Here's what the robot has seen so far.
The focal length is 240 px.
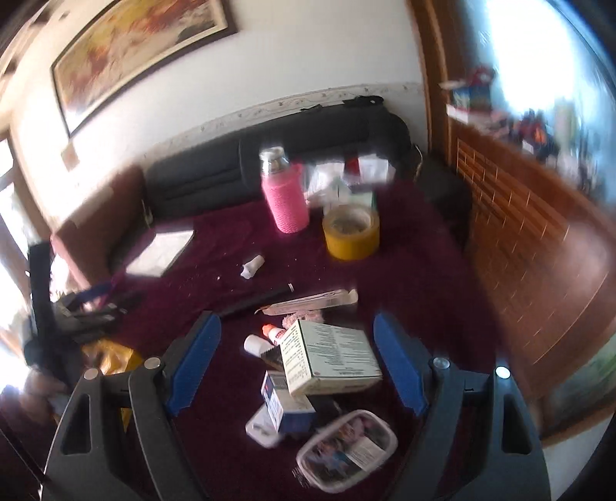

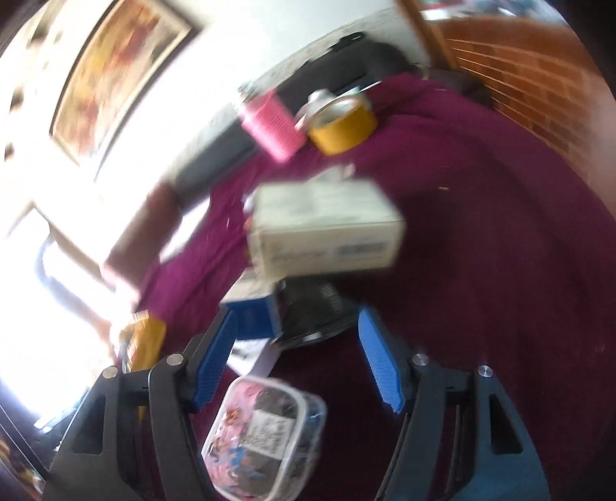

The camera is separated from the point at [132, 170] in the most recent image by 168.1 cm.
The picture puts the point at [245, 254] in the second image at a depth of 38.5 cm.
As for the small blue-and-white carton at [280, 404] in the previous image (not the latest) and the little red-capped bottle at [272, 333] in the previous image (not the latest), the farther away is the little red-capped bottle.
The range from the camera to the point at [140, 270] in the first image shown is 54.3 cm.
